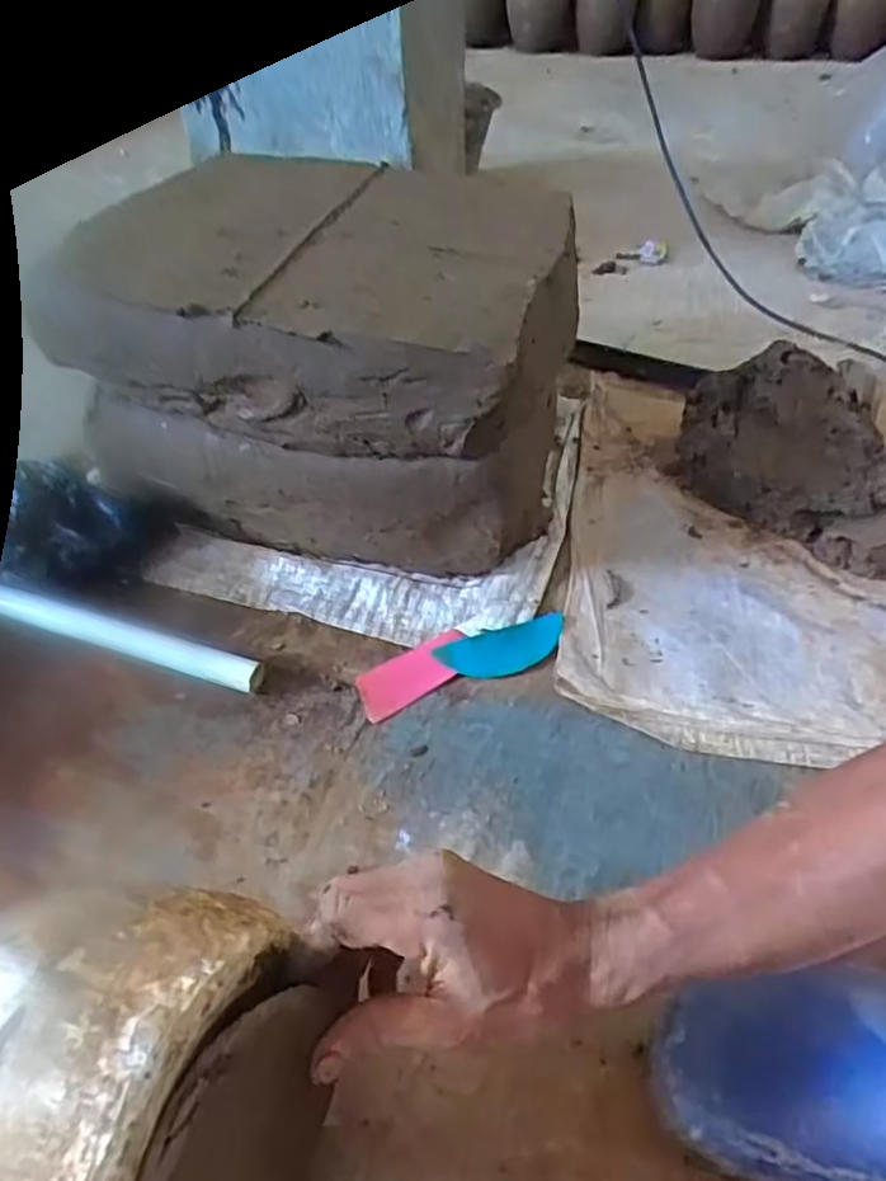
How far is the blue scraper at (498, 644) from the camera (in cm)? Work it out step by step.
Edges: (433, 657), (562, 621)
Physical size: about 11.1 cm
Apparent size = sqrt((562 - 433)^2 + (657 - 621)^2) = 134 px
Focal length: about 760 px
Distance = focal length * physical size / apparent size = 760 * 11.1 / 134 = 63.0 cm
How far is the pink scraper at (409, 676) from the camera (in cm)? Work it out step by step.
Edges: (357, 690), (462, 638)
Physical size: about 9.6 cm
Apparent size = sqrt((462 - 357)^2 + (690 - 638)^2) = 117 px
Distance = focal length * physical size / apparent size = 760 * 9.6 / 117 = 62.4 cm
